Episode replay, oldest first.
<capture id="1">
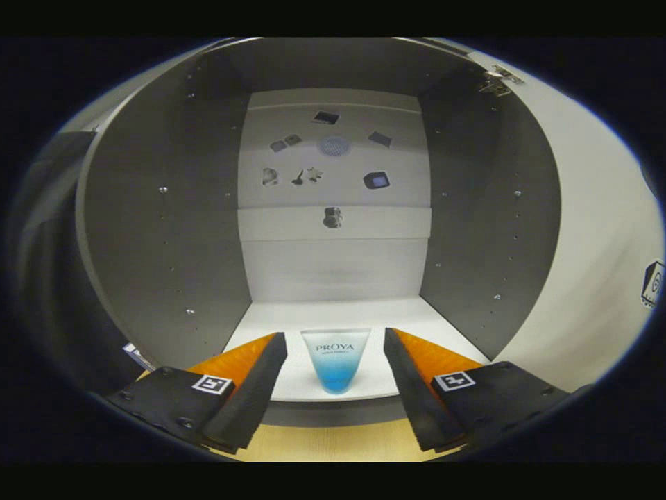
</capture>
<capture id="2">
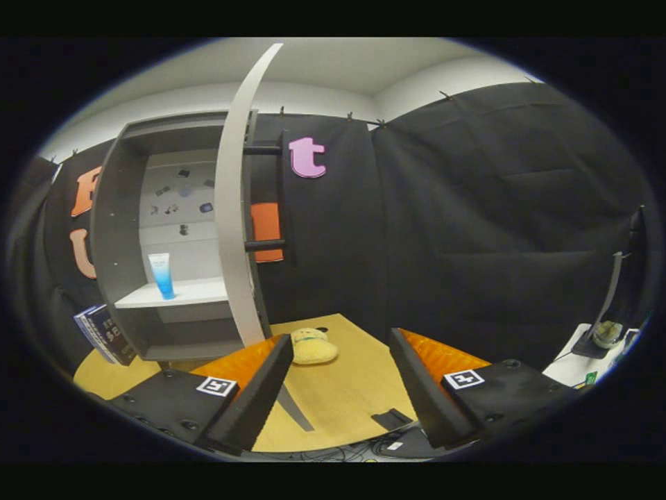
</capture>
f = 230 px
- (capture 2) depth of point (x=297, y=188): 1014 mm.
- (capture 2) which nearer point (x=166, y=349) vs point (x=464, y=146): Point (x=166, y=349).
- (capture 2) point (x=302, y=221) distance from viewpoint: 1031 mm.
